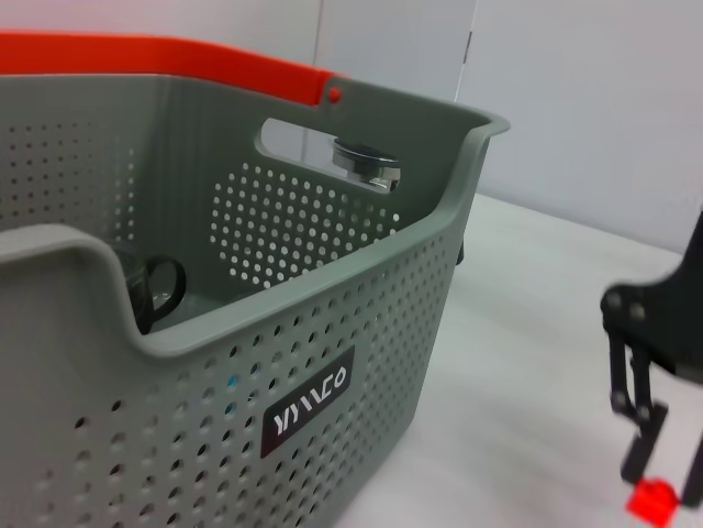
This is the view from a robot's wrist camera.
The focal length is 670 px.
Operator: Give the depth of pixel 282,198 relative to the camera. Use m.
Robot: It's 0.458 meters away.
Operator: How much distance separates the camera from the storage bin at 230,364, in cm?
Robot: I'd say 20.0 centimeters.
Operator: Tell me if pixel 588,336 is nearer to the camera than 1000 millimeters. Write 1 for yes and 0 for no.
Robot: 1
